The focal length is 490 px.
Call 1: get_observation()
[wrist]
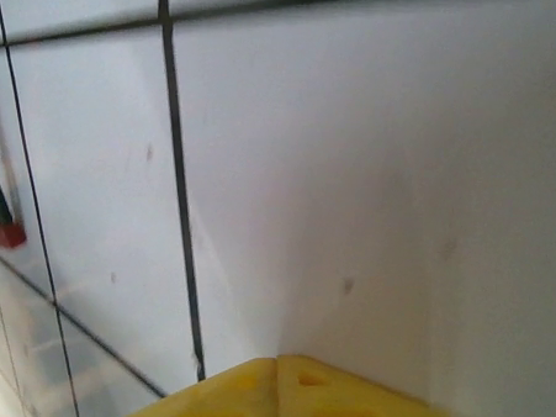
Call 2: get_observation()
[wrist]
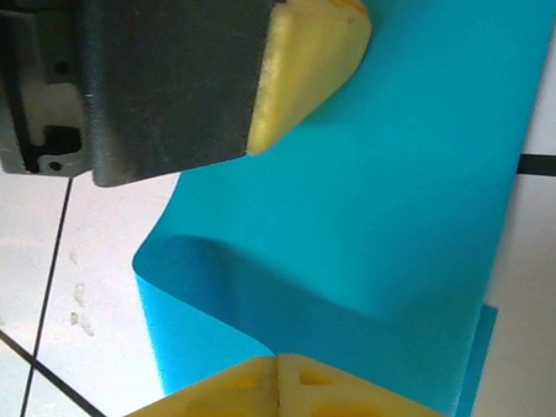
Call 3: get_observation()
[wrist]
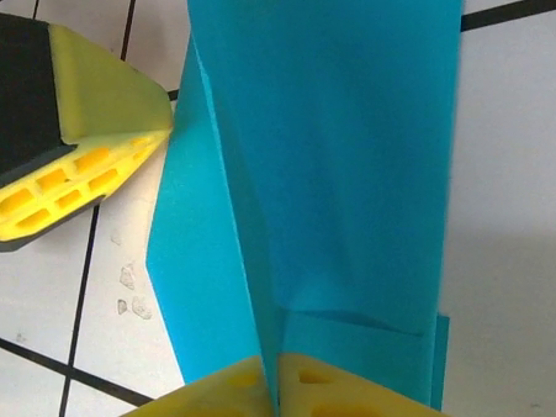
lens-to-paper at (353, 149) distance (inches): 5
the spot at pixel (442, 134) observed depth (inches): 4
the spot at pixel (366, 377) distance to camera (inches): 4
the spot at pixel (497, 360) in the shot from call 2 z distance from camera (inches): 4
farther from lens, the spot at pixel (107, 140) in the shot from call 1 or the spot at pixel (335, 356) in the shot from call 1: spot at pixel (107, 140) in the shot from call 1
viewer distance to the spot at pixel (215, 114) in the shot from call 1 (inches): 4
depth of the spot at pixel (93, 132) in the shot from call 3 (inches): 5
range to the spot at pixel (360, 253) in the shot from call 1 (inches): 3
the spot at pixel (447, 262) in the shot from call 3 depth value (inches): 4
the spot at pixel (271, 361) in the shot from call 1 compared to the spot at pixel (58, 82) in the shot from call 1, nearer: spot at pixel (271, 361) in the shot from call 1
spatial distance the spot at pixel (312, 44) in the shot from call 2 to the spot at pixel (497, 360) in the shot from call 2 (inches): 3
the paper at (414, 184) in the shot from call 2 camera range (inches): 4
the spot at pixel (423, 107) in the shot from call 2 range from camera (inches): 4
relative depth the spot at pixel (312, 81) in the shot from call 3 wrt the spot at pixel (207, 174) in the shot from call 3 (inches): -1
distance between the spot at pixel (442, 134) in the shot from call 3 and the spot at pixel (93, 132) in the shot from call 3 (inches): 3
